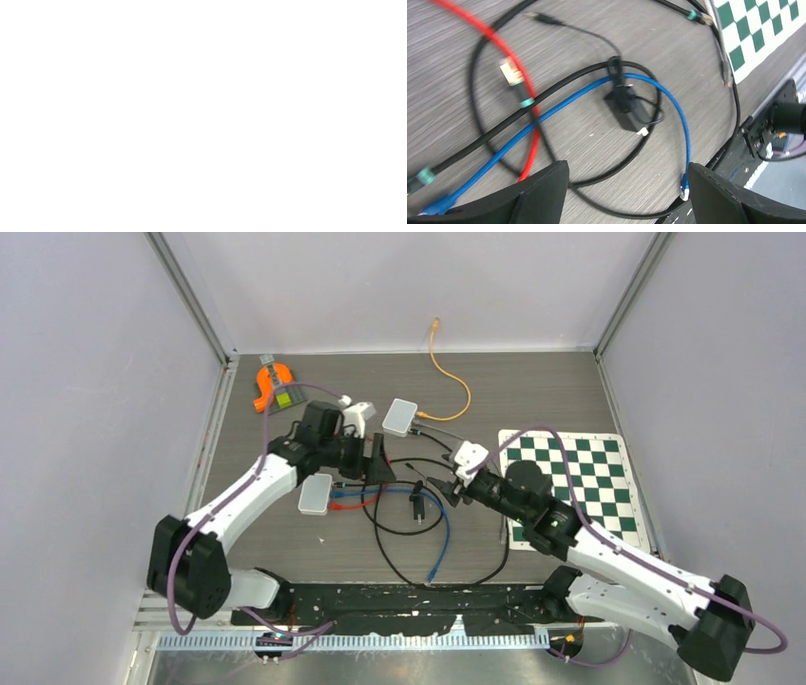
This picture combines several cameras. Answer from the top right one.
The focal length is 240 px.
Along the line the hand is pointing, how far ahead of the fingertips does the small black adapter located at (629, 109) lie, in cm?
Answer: Around 10.9 cm to go.
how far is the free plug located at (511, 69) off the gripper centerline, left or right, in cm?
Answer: From here, 9.8 cm to the left.
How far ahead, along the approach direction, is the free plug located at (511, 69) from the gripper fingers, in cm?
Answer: I'd say 9.1 cm.
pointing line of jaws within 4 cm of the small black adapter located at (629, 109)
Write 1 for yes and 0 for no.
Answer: 0
